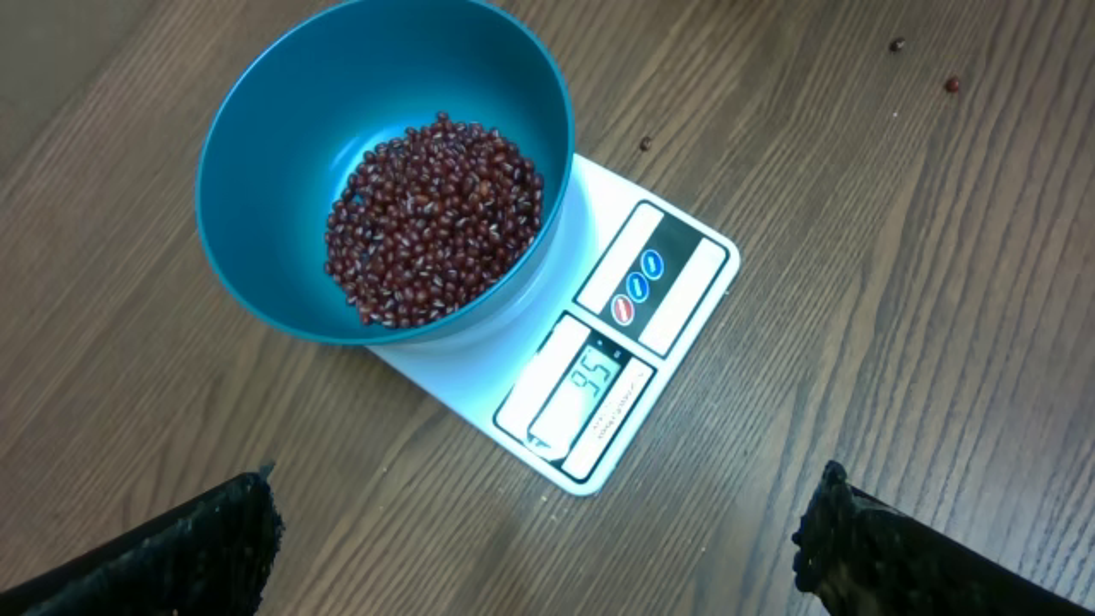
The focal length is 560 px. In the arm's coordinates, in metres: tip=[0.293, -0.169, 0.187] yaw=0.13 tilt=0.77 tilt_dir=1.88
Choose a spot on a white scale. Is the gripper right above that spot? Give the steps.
White scale: at (659, 281)
Where the gripper would land: (610, 492)
Error right in the image: about 0.029 m
Error up in the image: about 0.103 m
Image right, in the arm's axes = (cos(yaw), sin(yaw)) = (cos(0.13), sin(0.13)) = (0.992, 0.130)
Image up, in the arm's axes = (-sin(yaw), cos(yaw)) = (-0.130, 0.992)
Move = error right * image right + error up * image up = 0.029 * (0.992, 0.130) + 0.103 * (-0.130, 0.992) = (0.015, 0.106) m
Goal = tip + move = (0.293, -0.169) + (0.015, 0.106) = (0.308, -0.063) m
Length of the move = sqrt(0.015^2 + 0.106^2) = 0.107 m
Lined up (within 0.02 m)? 0.107 >= 0.02, so no
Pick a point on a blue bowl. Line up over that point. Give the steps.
Blue bowl: at (274, 154)
Where the gripper would land: (610, 492)
Error right in the image: about -0.159 m
Error up in the image: about 0.157 m
Image right, in the arm's axes = (cos(yaw), sin(yaw)) = (cos(0.13), sin(0.13)) = (0.992, 0.130)
Image up, in the arm's axes = (-sin(yaw), cos(yaw)) = (-0.130, 0.992)
Move = error right * image right + error up * image up = -0.159 * (0.992, 0.130) + 0.157 * (-0.130, 0.992) = (-0.178, 0.135) m
Goal = tip + move = (0.293, -0.169) + (-0.178, 0.135) = (0.115, -0.034) m
Length of the move = sqrt((-0.178)^2 + 0.135^2) = 0.223 m
Lined up before moving (within 0.02 m)? 0.223 >= 0.02, so no
